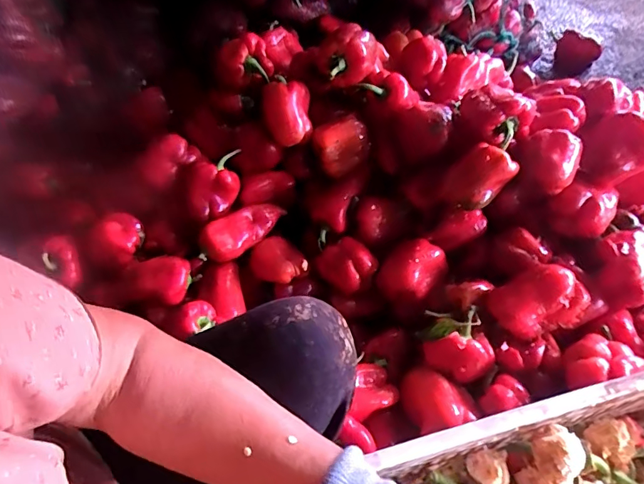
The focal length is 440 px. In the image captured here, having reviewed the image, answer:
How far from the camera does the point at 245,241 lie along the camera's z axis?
0.75 m

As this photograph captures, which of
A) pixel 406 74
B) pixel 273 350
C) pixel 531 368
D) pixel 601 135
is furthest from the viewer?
pixel 406 74

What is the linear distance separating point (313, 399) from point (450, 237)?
1.518 ft

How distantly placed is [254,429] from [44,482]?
117mm

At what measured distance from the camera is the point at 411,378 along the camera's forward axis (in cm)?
65.0

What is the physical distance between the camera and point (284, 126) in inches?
29.72

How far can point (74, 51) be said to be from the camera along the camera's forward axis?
793 millimetres

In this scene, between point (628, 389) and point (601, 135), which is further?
point (601, 135)

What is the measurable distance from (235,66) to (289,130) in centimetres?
21.4

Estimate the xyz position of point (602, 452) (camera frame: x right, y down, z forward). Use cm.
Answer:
(30.1, 22.6, 47.6)

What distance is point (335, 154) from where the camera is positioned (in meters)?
0.77

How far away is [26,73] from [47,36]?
87mm

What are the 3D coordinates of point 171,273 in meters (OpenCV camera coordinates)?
(-0.258, 0.053, 0.763)

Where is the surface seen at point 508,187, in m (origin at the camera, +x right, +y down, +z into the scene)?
(0.309, -0.089, 0.732)

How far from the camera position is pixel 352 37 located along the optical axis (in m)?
0.75

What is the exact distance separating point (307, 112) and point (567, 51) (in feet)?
3.08

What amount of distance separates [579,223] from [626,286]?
12.4cm

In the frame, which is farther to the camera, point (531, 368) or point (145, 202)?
point (145, 202)

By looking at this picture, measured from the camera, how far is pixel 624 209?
2.514ft

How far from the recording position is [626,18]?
57.26 inches

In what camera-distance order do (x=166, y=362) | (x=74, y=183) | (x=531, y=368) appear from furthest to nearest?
1. (x=74, y=183)
2. (x=531, y=368)
3. (x=166, y=362)

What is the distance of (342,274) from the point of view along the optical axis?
2.394ft

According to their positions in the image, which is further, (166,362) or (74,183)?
(74,183)
